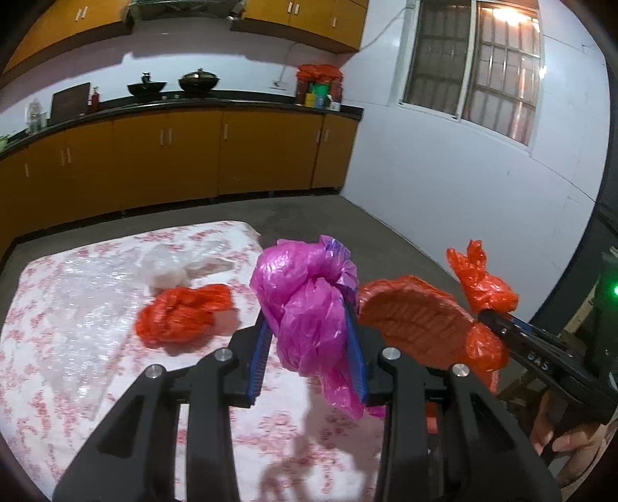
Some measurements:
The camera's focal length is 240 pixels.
[request] what depth is point (234, 145) at
Report lengths in meters.
[reply] 1.48
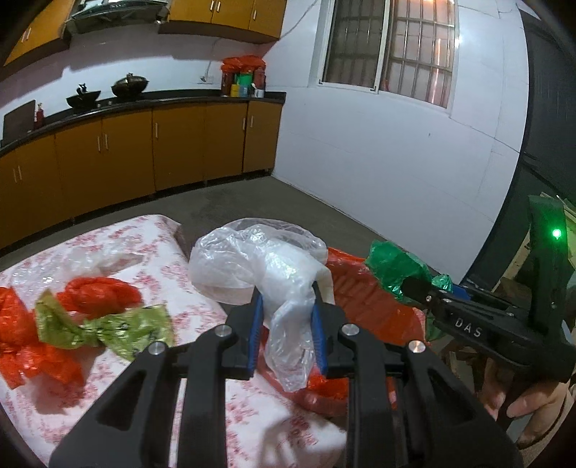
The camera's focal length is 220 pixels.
[request] what depth is point (260, 405) at
Report lengths in meters.
[reply] 0.17
